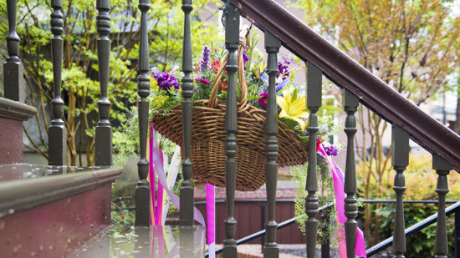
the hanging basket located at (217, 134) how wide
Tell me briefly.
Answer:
Approximately 1.3 ft.
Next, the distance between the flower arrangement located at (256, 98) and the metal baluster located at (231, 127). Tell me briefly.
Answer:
It's about 0.4 ft.
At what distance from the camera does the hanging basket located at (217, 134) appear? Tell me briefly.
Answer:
The camera is 5.0 ft from the hanging basket located at (217, 134).
